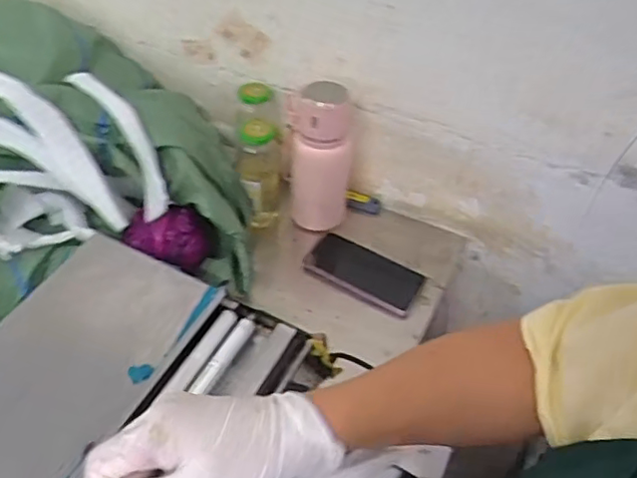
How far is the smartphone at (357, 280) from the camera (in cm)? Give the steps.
Edges: (311, 248), (416, 299)
Actual size parallel to the image plane ~ 15.9 cm
Size in pixels = sqrt((416 - 311)**2 + (299 - 248)**2) = 117 px
Focal length ~ 610 px
Distance from the camera = focal length * actual size / size in pixels = 610 * 15.9 / 117 = 82.9 cm
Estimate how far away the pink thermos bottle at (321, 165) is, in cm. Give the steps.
Edges: (321, 81), (321, 232)
Actual size parallel to the image plane ~ 21.0 cm
Size in pixels = 232 - 81 = 151 px
Distance from the camera = focal length * actual size / size in pixels = 610 * 21.0 / 151 = 84.8 cm
